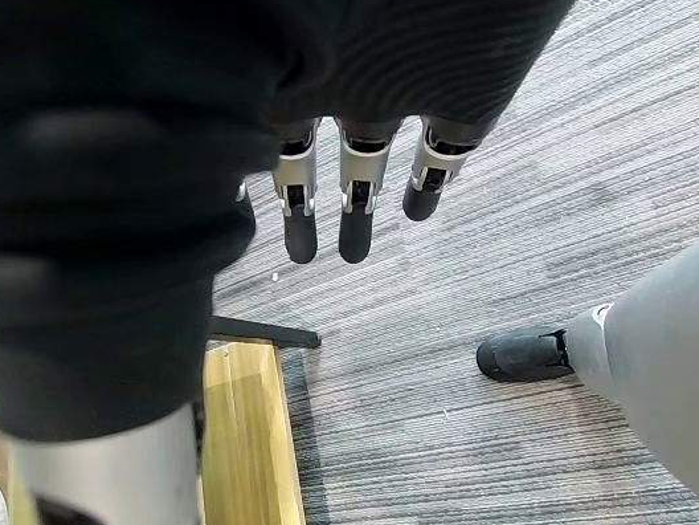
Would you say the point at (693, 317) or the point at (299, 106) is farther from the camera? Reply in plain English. The farther one is the point at (693, 317).
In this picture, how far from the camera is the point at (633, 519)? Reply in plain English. It's 0.407 meters away.
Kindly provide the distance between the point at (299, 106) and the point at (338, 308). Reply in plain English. Somewhere around 0.524 meters.
